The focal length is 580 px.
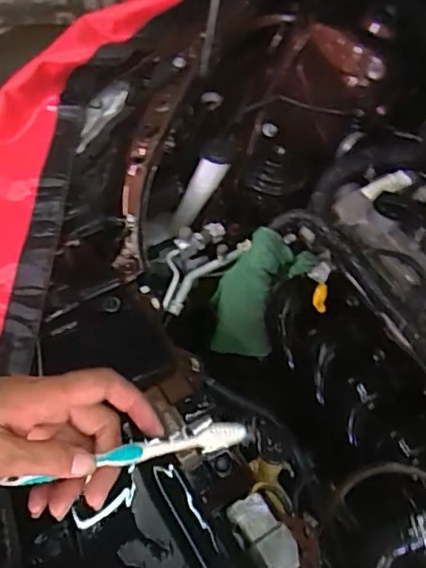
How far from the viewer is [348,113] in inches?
34.15

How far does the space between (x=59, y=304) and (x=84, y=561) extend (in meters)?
0.281

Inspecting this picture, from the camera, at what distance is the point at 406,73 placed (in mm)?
859

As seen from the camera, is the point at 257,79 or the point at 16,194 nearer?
the point at 16,194

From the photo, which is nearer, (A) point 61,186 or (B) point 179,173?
(A) point 61,186

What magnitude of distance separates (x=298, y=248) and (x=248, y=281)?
0.097 m

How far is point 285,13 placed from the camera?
87.8 cm

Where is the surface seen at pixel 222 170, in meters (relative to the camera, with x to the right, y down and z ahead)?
(0.014, -0.163, 0.835)

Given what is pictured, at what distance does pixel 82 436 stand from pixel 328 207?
1.739 feet

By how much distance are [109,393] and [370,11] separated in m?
0.728

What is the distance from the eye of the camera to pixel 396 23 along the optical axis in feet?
2.722

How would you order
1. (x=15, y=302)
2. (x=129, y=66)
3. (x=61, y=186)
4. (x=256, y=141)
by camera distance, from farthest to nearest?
1. (x=256, y=141)
2. (x=129, y=66)
3. (x=61, y=186)
4. (x=15, y=302)

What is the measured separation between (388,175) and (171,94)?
0.334 metres

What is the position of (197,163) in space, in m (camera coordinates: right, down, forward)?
(-0.021, -0.174, 0.838)

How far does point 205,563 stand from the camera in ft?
1.880

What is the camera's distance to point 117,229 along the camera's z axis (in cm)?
79.8

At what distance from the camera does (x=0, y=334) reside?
2.171ft

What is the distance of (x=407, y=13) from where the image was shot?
0.841 m

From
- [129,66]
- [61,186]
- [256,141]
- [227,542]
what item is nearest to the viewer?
[227,542]

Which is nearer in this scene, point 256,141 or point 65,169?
point 65,169

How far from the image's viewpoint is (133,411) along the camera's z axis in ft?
1.305

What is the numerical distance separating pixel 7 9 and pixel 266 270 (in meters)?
1.904

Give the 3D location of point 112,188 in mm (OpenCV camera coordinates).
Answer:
(-136, -129, 803)
